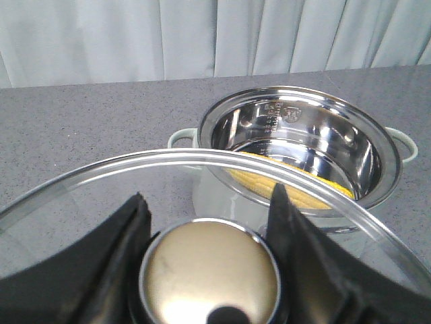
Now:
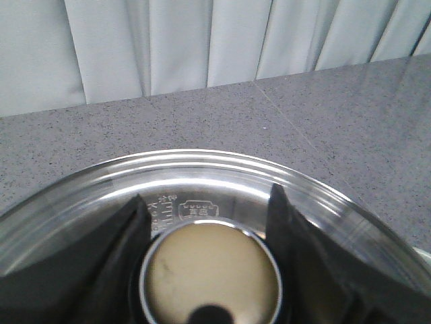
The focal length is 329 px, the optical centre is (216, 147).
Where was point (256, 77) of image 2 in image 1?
[325, 69]
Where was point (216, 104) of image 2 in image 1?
[295, 83]
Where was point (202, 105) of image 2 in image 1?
[286, 83]
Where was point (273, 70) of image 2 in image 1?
[338, 64]
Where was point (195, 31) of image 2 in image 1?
[287, 34]
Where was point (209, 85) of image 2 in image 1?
[291, 71]
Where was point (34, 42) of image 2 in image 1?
[196, 37]
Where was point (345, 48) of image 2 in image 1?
[396, 52]
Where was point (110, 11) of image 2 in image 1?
[240, 20]
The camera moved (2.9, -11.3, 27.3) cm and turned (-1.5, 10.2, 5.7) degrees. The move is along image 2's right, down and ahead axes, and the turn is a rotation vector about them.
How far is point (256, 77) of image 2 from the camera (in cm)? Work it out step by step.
Match in image 1: (325, 69)
Lens distortion: small
Without the rotation = (325, 69) rotated by (1.5, -10.2, -5.7) degrees = (255, 56)
Shift in y = 56 - 77 = -21 px
Pixels from centre = 56 - 147 = -91 px
Depth = (focal length · move down - pixels from centre · move ahead) / shift = (329 · (-11.3) - (-91) · 27.3) / (-21) = (-3717.7 - (-2484.3)) / (-21) = -1233.4 / (-21) = 58.7 cm
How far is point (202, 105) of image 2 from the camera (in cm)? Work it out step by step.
Match in image 1: (286, 83)
Lens distortion: small
Without the rotation = (286, 83) rotated by (1.5, -10.2, -5.7) degrees = (220, 72)
Shift in y = 72 - 105 = -33 px
Pixels from centre = 72 - 147 = -75 px
Depth = (focal length · move down - pixels from centre · move ahead) / shift = (329 · (-11.3) - (-75) · 27.3) / (-33) = (-3717.7 - (-2047.5)) / (-33) = -1670.2 / (-33) = 50.6 cm
